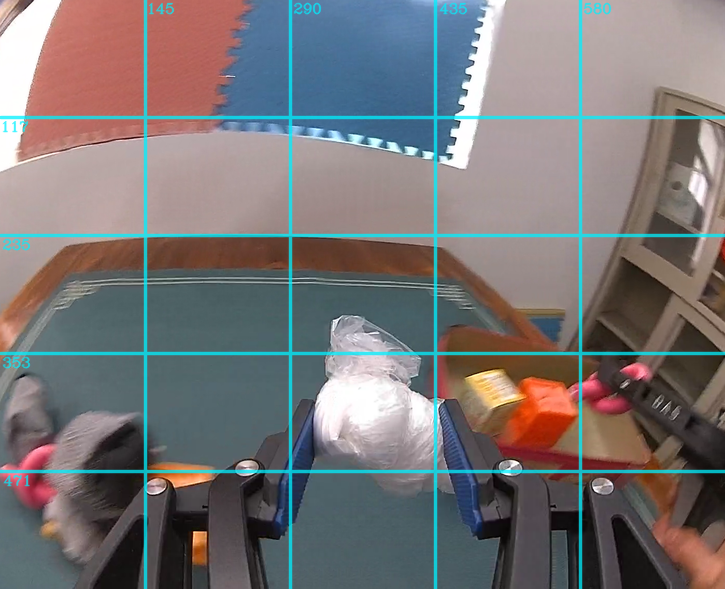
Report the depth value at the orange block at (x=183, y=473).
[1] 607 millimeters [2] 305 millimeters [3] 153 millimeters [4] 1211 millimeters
3
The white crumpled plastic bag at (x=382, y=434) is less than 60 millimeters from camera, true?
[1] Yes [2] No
2
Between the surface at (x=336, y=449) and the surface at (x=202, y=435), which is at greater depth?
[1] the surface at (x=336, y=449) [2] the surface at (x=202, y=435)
2
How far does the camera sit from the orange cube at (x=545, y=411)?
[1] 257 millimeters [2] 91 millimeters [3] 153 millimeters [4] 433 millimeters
1
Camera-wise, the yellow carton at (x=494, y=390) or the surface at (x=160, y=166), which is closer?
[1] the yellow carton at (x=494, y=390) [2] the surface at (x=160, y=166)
1
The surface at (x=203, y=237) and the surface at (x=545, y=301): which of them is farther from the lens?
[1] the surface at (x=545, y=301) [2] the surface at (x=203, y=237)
1
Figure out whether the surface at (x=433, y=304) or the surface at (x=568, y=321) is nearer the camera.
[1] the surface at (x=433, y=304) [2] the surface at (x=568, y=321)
1
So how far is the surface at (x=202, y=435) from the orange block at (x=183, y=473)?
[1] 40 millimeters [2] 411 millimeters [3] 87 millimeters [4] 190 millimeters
3
